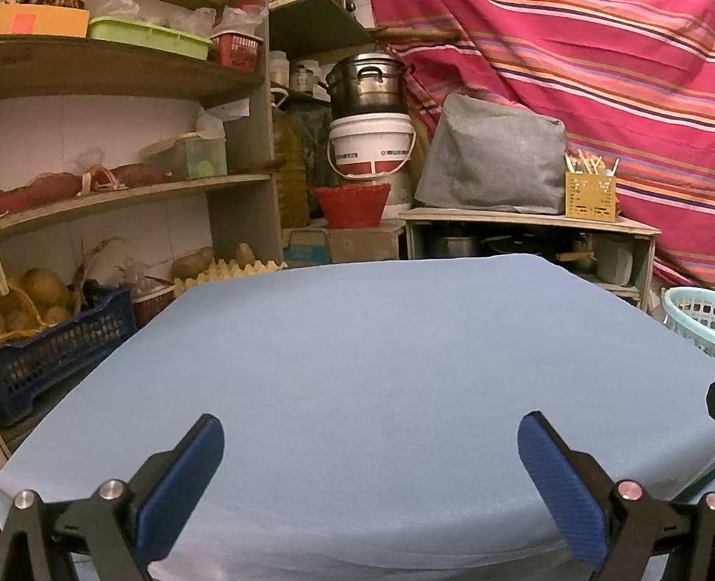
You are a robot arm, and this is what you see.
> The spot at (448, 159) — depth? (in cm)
Approximately 109.1 cm.
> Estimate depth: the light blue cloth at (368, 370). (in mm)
I'd say 327 mm.
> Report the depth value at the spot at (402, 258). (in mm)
Looks like 1066 mm.
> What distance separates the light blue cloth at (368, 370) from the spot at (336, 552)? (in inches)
About 7.3 in.
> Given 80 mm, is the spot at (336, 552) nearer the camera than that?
no
